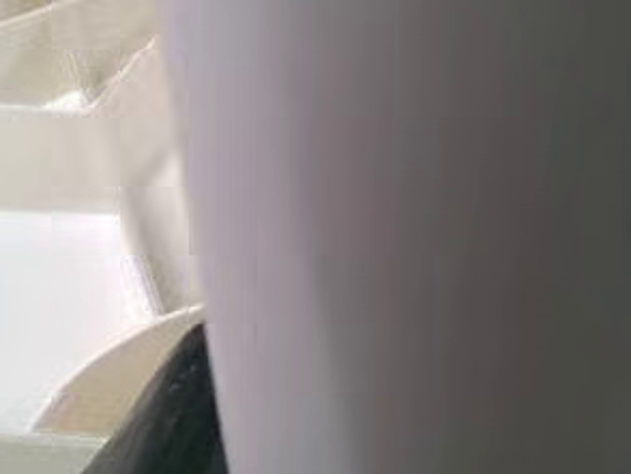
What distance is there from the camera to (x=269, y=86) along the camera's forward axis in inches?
2.08

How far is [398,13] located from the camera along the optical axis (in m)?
0.047

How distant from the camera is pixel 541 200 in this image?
0.163 feet

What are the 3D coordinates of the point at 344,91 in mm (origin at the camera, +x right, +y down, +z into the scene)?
(2, -8, 50)

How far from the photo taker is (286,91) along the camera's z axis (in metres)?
0.052

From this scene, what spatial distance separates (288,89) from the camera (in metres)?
0.052

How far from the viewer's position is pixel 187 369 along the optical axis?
69mm

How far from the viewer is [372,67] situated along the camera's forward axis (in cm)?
4.9

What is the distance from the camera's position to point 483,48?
1.83 inches

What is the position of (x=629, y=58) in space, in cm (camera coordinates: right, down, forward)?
(1.7, -1.0, 4.5)

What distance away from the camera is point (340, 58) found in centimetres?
5.0
